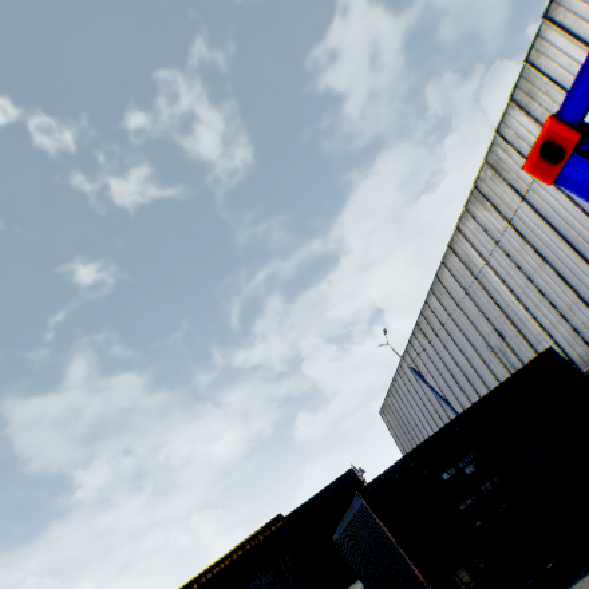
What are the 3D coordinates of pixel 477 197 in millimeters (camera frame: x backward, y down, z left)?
(-22784, -4519, -8904)

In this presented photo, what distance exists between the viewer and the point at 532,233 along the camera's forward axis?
66.2ft

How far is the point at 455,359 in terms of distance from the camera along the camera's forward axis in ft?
97.4

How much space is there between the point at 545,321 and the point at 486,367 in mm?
6220

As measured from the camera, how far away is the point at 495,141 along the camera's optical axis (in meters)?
20.5

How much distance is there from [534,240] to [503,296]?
3915mm

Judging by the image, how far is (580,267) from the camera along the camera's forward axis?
1834 centimetres

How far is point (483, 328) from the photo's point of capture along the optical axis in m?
25.6

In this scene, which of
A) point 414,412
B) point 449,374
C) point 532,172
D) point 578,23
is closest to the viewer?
point 532,172

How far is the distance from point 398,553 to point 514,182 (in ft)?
56.6

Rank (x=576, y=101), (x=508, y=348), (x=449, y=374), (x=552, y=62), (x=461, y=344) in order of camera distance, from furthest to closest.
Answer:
(x=449, y=374) > (x=461, y=344) > (x=508, y=348) > (x=552, y=62) > (x=576, y=101)

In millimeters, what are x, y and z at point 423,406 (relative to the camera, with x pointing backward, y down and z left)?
(-37297, 9982, -11099)

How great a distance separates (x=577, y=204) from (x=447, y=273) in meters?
10.0

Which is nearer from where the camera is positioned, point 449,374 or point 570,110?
point 570,110

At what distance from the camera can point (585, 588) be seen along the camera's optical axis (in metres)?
6.25

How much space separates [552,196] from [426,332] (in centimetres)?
1540

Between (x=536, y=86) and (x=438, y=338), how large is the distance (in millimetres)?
16924

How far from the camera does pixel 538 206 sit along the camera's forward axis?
19.4m

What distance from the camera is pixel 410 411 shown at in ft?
133

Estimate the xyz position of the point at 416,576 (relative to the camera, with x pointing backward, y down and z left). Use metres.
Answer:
(-7.73, 5.36, -2.31)

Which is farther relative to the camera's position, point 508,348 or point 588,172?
point 508,348

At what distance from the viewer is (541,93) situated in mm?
17759

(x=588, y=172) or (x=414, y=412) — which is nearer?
(x=588, y=172)
